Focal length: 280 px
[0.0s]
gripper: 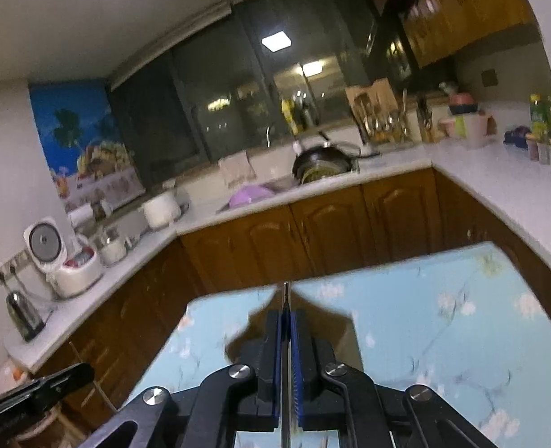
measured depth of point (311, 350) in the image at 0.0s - 8 cm
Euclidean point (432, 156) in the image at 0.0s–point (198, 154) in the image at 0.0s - 169 cm
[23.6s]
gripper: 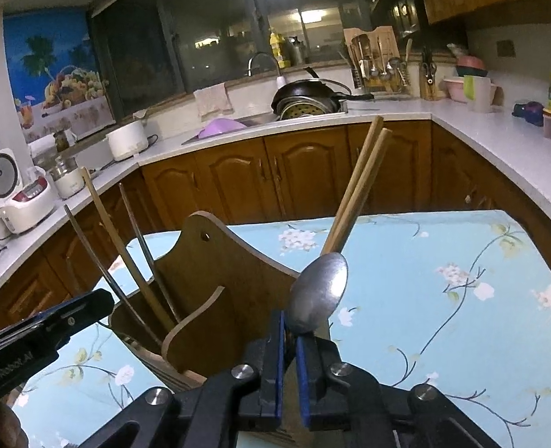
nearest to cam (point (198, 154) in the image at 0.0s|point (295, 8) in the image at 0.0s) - Point (295, 8) in the image at 0.0s
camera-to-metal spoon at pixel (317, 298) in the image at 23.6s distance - 10 cm
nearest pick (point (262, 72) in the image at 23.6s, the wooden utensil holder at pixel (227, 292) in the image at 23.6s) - The wooden utensil holder at pixel (227, 292) in the image at 23.6s
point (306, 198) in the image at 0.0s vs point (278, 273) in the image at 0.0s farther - Point (278, 273) in the image at 0.0s
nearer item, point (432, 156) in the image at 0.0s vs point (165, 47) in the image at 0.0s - Point (432, 156) in the image at 0.0s
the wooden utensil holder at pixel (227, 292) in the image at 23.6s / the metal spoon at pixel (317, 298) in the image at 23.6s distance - 9 cm
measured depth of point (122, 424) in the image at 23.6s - 5 cm
